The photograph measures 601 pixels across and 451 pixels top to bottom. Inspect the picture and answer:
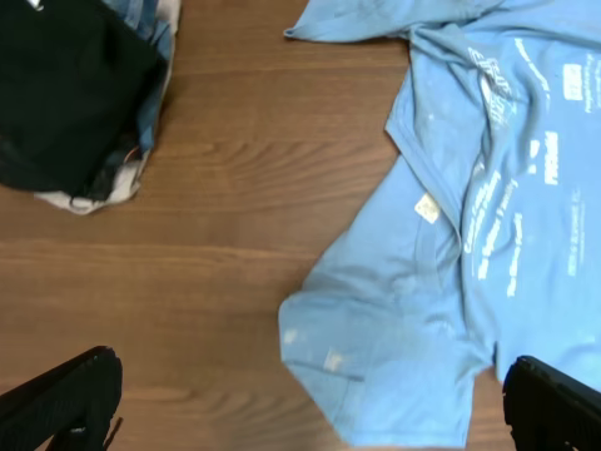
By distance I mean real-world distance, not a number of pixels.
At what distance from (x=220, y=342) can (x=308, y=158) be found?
231mm

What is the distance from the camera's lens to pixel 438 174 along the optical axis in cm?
44.1

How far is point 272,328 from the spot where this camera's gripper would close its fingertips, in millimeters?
369

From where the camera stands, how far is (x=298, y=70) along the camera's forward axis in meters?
0.480

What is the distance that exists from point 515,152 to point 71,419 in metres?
0.470

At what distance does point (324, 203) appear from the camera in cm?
46.0

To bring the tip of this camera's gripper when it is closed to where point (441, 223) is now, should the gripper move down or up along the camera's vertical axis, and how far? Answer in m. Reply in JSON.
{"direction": "up", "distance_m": 0.036}

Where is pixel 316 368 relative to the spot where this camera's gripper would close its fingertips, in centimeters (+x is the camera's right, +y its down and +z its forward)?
(1.5, 12.2, 34.7)

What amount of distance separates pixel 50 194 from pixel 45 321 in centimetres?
15.1

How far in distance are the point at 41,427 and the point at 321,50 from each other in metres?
0.479

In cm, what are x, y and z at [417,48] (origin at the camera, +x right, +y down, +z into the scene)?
(13.1, -19.8, 44.9)

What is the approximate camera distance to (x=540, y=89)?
441mm

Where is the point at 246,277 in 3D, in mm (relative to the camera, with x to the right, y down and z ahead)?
(-61, 59, 463)

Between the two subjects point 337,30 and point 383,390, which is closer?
point 383,390

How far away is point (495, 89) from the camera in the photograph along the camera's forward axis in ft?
1.455

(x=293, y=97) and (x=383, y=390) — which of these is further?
(x=293, y=97)

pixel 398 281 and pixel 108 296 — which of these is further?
pixel 108 296

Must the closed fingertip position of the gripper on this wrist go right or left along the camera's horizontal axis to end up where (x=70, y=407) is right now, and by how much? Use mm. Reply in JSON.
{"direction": "left", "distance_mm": 46}

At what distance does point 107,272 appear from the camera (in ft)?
1.594

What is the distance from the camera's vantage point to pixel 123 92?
0.379 meters

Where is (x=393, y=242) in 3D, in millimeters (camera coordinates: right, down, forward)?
(103, 19, 445)

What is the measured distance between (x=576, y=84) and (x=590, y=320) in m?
0.256

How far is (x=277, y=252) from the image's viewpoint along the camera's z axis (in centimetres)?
46.2

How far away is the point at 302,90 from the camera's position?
1.566ft

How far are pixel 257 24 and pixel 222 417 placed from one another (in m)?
0.459
